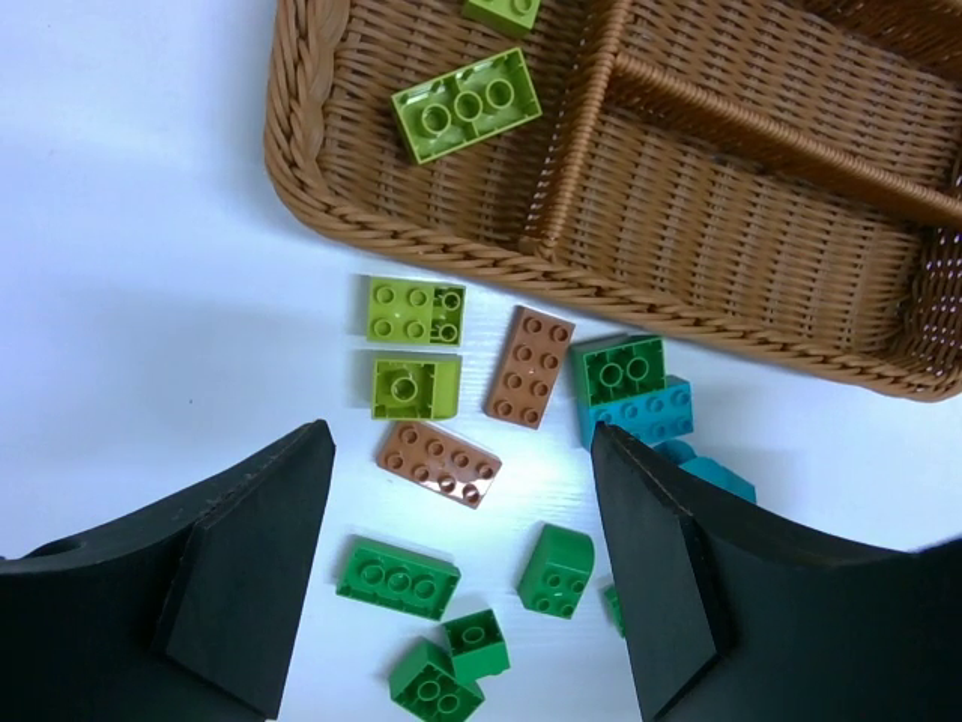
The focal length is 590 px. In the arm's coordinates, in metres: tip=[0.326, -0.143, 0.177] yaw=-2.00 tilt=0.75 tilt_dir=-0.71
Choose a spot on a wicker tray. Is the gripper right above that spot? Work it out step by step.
Wicker tray: pixel (732, 181)
Going straight down, the gripper lands at: (395, 351)
Error right in the image ≈ 0.192 m
Error up in the image ≈ 0.089 m
Image right, in the arm's axes = (cos(yaw), sin(yaw)) = (cos(-2.00), sin(-2.00)) = (-0.416, -0.909)
Image up, in the arm's axes = (-sin(yaw), cos(yaw)) = (0.909, -0.416)
Move = error right × image right + error up × image up = 0.192 × (-0.416, -0.909) + 0.089 × (0.909, -0.416) = (0.001, -0.212) m
Target = tip + move = (0.326, -0.143) + (0.001, -0.212) = (0.327, -0.355) m
Distance to move = √(0.001² + (-0.212)²) = 0.212 m
Lined up (within 0.02 m)? 0.212 ≥ 0.02, so no
